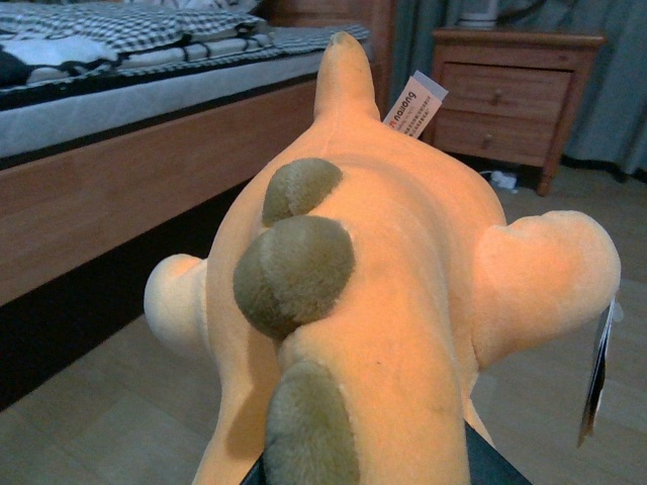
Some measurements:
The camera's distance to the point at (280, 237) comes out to 6.6 cm.
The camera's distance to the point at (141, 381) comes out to 76.5 cm.
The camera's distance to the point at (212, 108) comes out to 77.5 cm.
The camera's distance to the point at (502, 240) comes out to 13.2 cm.
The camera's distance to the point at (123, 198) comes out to 66.7 cm.
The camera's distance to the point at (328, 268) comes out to 6.6 cm.
